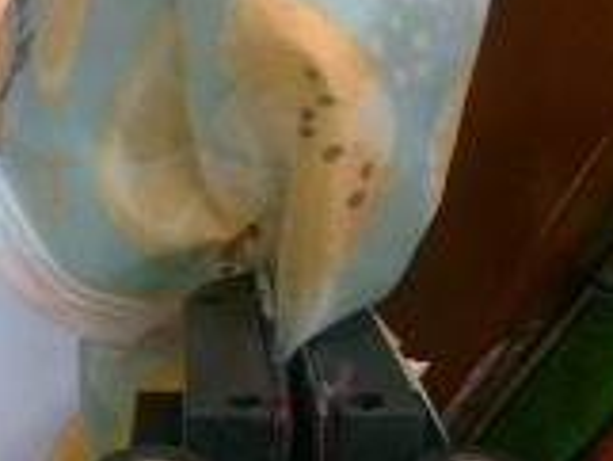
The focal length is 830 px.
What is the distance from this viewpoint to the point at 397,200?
3.61 inches

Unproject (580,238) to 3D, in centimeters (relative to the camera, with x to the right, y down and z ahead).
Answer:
(4.1, 0.2, 13.4)

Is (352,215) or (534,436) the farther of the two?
(534,436)

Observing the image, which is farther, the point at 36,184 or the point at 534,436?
the point at 534,436

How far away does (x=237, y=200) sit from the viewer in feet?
0.320

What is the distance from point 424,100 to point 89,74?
0.135ft

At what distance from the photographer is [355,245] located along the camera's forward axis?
0.301ft

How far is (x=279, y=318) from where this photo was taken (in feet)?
0.313

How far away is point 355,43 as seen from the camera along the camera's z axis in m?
0.085

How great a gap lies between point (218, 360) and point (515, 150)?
2.42 inches

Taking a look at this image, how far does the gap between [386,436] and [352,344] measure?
0.050 feet

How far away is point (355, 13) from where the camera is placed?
0.084m

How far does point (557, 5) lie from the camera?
0.389 ft

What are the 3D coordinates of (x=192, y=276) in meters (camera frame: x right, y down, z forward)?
(-0.016, 0.006, 0.112)

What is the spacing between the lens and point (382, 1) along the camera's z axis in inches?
3.34

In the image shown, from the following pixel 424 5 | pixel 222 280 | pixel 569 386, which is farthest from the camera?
pixel 569 386

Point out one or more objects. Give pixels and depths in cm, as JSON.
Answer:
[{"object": "lemon-print bag", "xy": [241, 74], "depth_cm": 8.8}]
